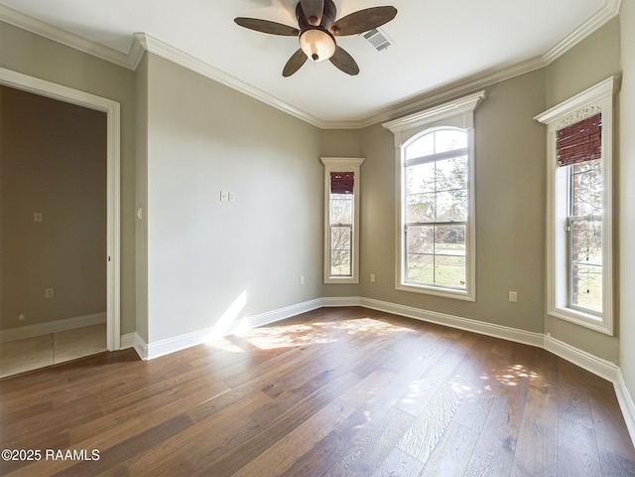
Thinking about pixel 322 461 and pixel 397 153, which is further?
pixel 397 153

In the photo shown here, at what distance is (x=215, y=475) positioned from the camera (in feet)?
3.92

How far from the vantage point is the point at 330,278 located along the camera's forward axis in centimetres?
403

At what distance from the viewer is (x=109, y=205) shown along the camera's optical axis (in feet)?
7.97

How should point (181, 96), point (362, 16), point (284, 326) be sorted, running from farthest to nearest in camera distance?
point (284, 326)
point (181, 96)
point (362, 16)

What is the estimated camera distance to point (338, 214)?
4.07 m

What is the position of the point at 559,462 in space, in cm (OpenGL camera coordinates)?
(119, -110, -127)

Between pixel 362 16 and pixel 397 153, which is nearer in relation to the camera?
pixel 362 16

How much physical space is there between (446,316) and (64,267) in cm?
466

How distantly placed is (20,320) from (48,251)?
2.48 feet

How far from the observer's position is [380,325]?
10.3ft

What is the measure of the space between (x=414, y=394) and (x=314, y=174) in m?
3.01

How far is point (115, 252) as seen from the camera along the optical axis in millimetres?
2443

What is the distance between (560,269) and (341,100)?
3.00 m

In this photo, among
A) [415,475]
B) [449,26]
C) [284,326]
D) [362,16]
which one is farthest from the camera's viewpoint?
[284,326]

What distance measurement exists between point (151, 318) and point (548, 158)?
3994 mm

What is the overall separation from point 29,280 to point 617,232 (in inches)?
219

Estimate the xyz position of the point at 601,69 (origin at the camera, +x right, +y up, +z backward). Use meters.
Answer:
(2.28, 1.35, -2.06)

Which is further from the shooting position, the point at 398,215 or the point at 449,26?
the point at 398,215

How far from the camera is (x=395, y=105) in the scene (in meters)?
3.47

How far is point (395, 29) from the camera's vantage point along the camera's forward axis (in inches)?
84.8

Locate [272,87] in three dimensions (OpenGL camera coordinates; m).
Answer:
(-0.54, 1.78, -3.05)

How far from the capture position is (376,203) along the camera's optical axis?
3.83 meters
